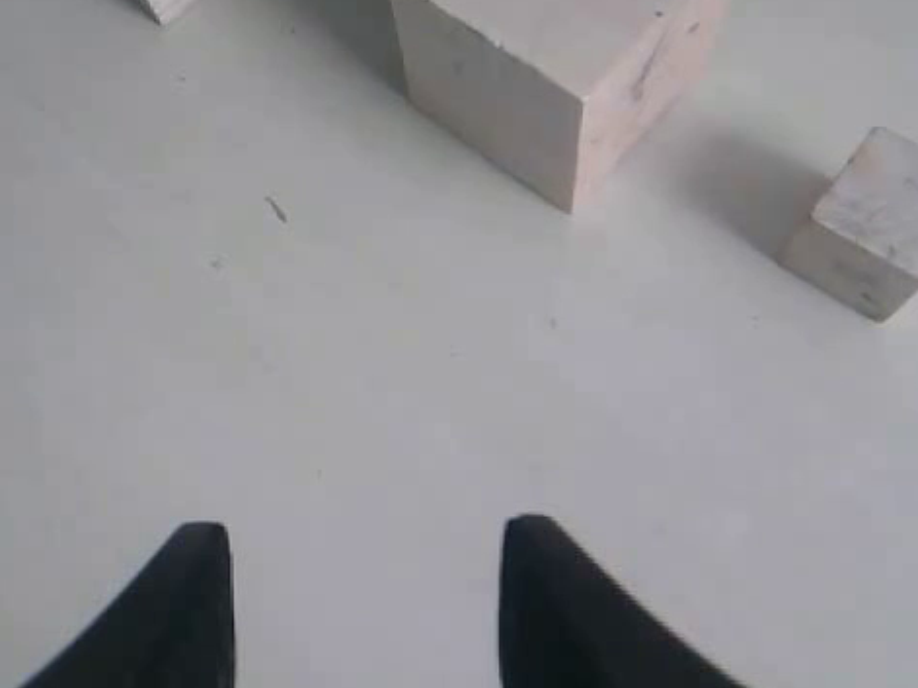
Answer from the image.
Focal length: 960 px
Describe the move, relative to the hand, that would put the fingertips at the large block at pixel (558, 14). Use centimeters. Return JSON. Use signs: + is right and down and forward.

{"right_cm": 6.3, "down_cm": -5.9, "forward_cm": 20.7}

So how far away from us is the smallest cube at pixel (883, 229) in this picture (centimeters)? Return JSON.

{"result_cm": 29.5}

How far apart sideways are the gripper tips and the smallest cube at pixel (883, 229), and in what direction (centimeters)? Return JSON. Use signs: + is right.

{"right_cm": 16.2}

